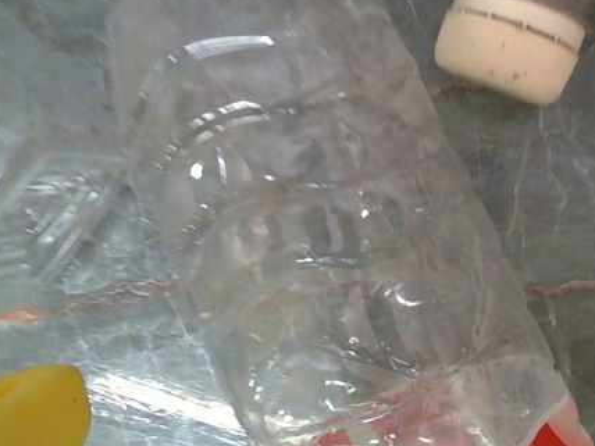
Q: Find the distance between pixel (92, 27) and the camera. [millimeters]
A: Approximately 172 mm.
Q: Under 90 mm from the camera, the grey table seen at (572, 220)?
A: No.
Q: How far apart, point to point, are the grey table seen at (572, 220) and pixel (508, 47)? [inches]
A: Approximately 2.1 in.
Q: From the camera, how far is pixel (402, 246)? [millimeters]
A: Approximately 116 mm.
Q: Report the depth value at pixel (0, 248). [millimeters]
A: Approximately 185 mm.
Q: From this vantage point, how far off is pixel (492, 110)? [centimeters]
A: Approximately 14.1 cm.
